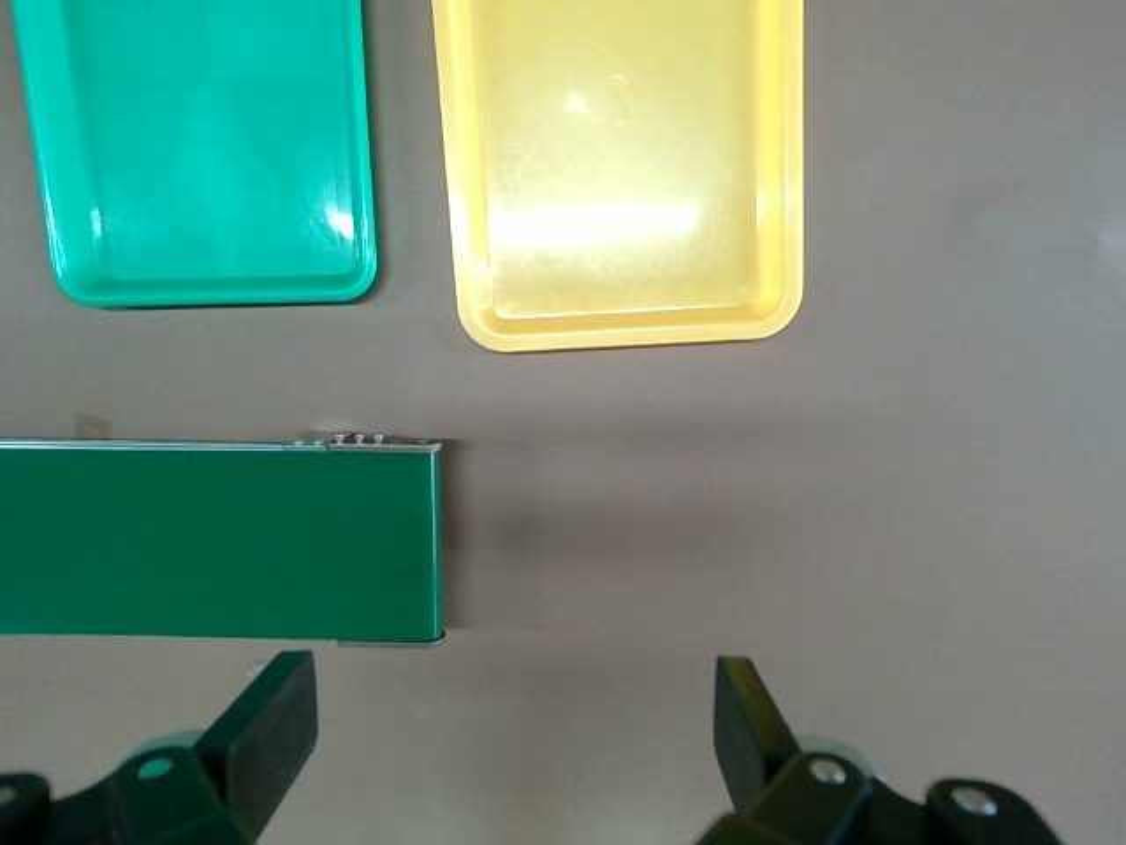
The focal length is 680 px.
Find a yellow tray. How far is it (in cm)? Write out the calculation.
Position in the image: (623, 132)
Edges: (447, 176), (801, 176)
Apparent size = 801 - 447 = 354 px
True size ≈ 26.3 cm
Depth = focal length · true size / apparent size = 680 · 26.3 / 354 = 50.5 cm
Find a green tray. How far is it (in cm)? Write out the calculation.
Position in the image: (201, 124)
Edges: (36, 155), (369, 145)
Apparent size = √((369 - 36)² + (155 - 145)²) = 333 px
True size ≈ 25.2 cm
Depth = focal length · true size / apparent size = 680 · 25.2 / 333 = 51.5 cm
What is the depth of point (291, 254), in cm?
54.0
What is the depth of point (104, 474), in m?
0.50
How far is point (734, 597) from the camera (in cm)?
58.7
